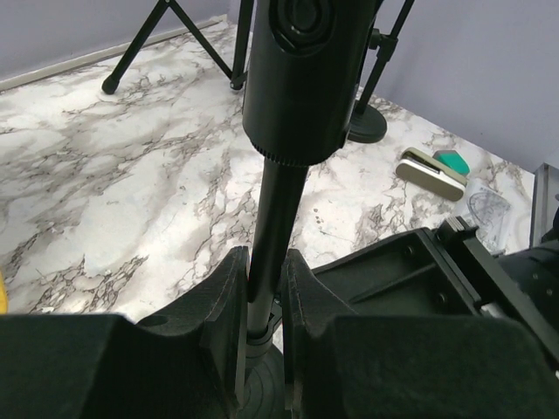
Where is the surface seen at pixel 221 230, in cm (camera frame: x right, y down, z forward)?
(-6.8, 1.9, 38.4)

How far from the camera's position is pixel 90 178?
0.390 meters

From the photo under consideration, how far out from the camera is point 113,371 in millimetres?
34

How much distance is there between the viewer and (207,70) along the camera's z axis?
23.84 inches

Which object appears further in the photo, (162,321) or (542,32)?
(542,32)

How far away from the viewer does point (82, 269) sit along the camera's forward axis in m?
0.319

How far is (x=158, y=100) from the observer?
1.690ft

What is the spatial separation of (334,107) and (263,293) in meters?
0.080

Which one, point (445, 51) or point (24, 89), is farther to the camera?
point (445, 51)

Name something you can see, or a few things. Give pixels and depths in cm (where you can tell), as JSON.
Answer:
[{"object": "clear ruler", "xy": [483, 202]}, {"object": "black microphone pole", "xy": [272, 226], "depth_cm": 10.4}]

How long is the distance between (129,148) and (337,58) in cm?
42.9

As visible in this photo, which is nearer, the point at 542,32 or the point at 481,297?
the point at 481,297

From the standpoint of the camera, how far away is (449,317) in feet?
0.110

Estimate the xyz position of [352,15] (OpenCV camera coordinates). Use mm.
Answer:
(13, -36, 61)

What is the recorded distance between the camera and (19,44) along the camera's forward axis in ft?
1.561

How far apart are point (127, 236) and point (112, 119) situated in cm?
20.4

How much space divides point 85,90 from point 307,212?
1.217ft

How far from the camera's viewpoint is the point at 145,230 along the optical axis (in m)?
0.362
